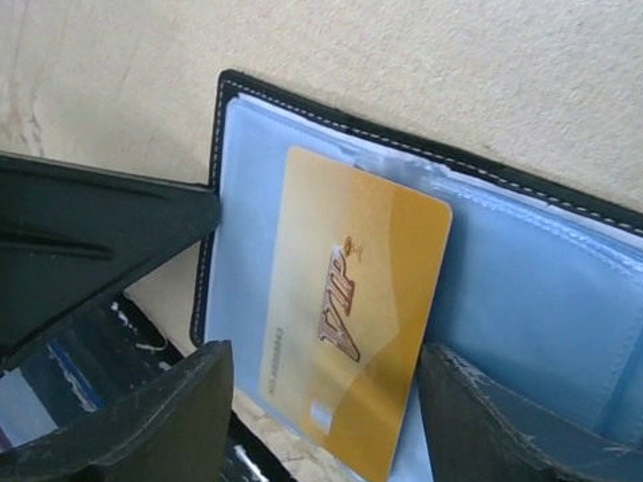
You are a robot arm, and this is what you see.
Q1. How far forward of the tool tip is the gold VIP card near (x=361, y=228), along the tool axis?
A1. 2.6 centimeters

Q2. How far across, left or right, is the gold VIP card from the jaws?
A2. right by 1.0 centimeters

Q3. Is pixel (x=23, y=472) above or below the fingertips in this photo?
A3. below

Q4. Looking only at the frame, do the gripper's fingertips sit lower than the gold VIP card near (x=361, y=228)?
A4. yes

